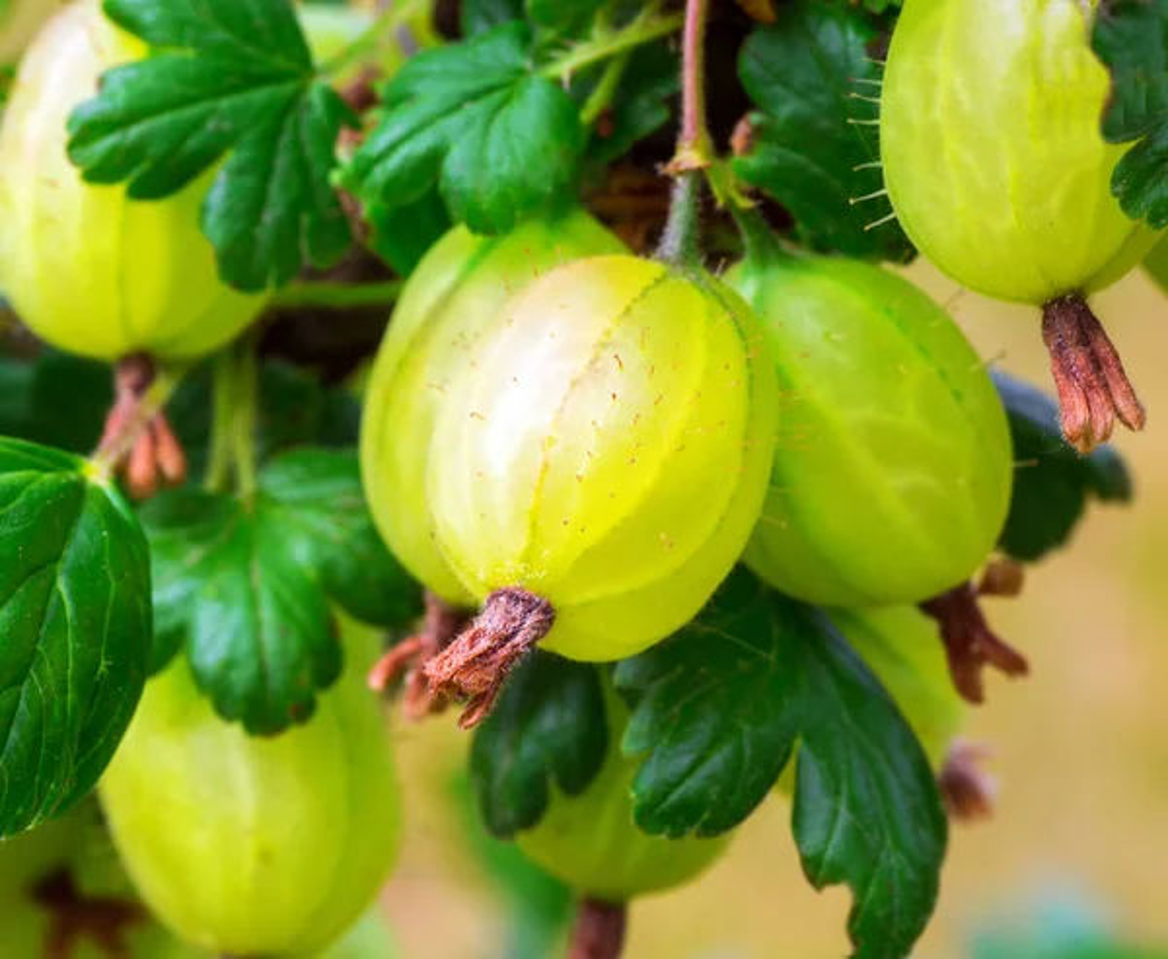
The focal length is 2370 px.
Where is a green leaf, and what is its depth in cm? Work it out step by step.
Location: (271, 584)
Opposite edges: (207, 693), (347, 454)
Size in pixels = sqrt((347 - 207)^2 + (693 - 454)^2) = 277 px
Physical size ≈ 1.7 cm
Depth = focal length * physical size / size in pixels = 2370 * 1.7 / 277 = 14.5 cm
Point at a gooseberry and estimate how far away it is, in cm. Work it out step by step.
Location: (598, 465)
Opposite edges: (474, 722), (688, 275)
Size in pixels = sqrt((688 - 474)^2 + (722 - 275)^2) = 496 px
Physical size ≈ 2.3 cm
Depth = focal length * physical size / size in pixels = 2370 * 2.3 / 496 = 11.0 cm
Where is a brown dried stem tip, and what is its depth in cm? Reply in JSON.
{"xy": [1087, 374], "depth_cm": 10.6}
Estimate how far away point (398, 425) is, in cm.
12.8
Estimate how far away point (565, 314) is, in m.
0.113
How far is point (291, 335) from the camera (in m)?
0.175
